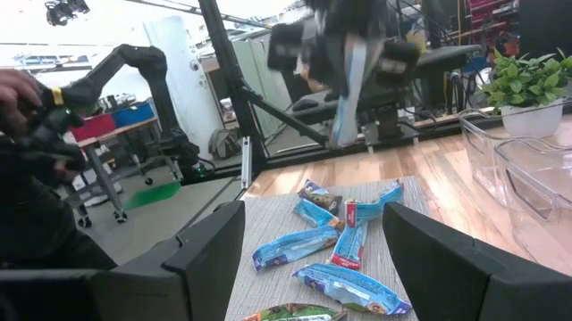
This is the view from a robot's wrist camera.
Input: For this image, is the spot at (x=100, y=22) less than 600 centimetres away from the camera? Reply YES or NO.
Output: YES
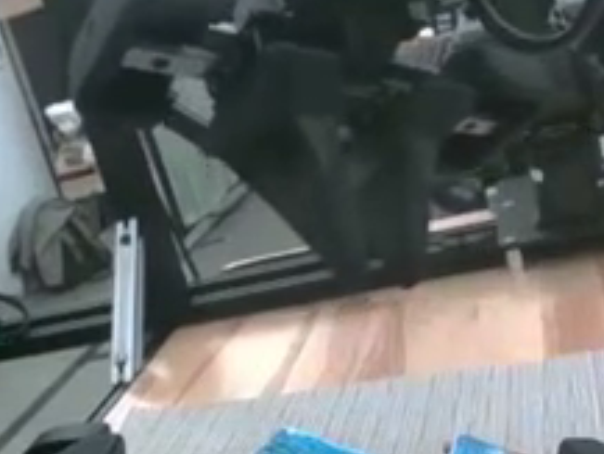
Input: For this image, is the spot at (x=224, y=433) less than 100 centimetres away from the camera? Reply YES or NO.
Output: YES
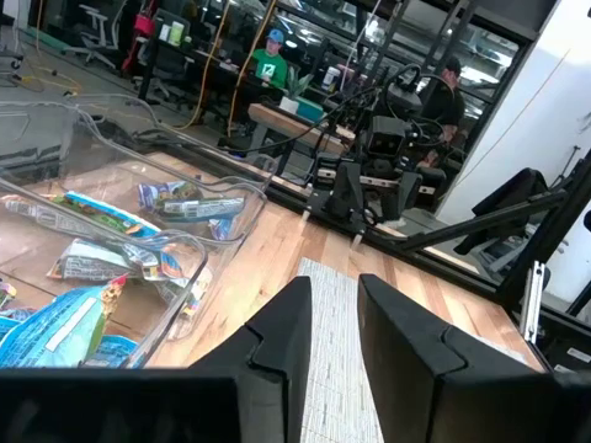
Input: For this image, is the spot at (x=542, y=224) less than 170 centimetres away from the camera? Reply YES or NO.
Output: YES
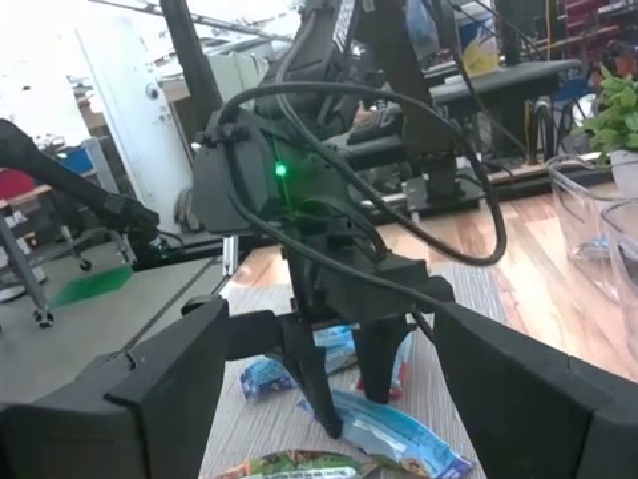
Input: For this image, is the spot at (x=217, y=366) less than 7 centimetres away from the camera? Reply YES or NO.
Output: NO
